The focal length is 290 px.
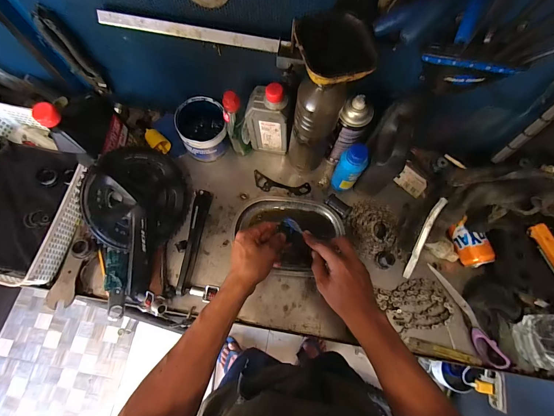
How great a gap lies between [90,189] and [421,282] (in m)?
0.618

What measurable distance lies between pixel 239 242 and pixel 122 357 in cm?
119.1

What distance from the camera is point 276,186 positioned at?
2.087ft

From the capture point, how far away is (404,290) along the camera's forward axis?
0.558 m

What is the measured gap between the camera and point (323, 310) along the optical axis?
54.9cm

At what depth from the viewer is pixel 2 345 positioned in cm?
128.1

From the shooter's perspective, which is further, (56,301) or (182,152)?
(182,152)

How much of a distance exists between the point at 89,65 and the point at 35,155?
231 millimetres

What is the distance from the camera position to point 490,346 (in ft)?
1.680

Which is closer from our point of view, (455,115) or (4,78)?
(455,115)

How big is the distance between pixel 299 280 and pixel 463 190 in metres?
0.354

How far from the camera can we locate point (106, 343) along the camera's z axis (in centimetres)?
129.8

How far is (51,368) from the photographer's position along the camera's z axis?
1274 mm

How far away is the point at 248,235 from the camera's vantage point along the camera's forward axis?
46.8 cm

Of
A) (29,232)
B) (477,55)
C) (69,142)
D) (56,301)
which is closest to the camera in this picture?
(477,55)

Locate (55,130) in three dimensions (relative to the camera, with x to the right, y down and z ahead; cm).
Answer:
(-31.8, -11.2, 42.1)

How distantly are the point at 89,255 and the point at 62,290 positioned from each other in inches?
2.89

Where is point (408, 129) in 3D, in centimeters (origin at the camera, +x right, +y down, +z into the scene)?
(20.9, -12.3, 45.7)

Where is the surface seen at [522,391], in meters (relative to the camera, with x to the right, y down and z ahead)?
(0.749, 0.558, 0.880)

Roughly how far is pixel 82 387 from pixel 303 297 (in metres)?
1.256

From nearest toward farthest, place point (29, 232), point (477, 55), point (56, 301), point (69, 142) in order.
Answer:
point (477, 55)
point (69, 142)
point (56, 301)
point (29, 232)

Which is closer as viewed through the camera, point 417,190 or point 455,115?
point 455,115

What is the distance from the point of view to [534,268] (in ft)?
1.700
